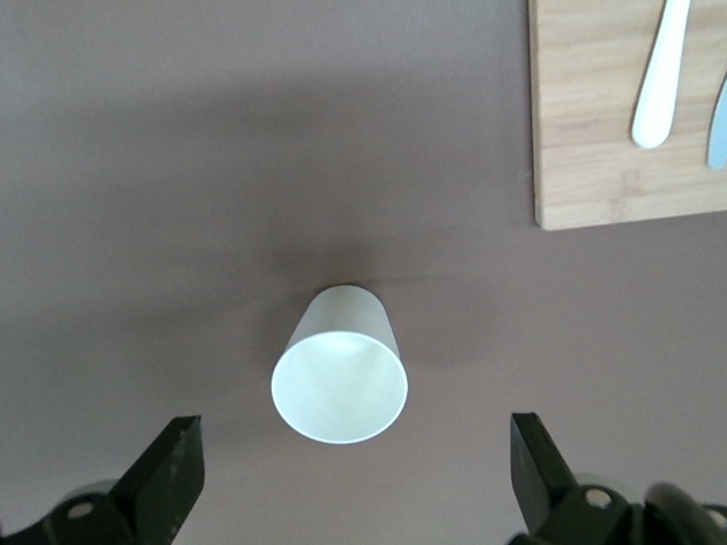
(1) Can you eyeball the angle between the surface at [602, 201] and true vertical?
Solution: 89°
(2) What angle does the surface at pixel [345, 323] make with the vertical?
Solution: 7°
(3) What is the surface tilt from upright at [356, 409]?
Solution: 18°
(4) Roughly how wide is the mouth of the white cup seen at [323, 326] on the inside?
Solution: 68 mm
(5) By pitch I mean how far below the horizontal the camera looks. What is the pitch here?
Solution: 66°
